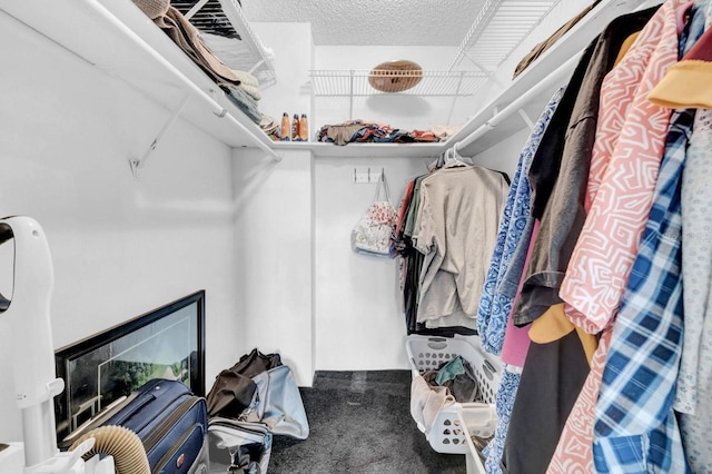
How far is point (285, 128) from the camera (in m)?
1.867
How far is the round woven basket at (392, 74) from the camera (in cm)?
181.1
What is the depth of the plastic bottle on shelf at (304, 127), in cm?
186.4
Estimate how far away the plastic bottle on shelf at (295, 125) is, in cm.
188.3
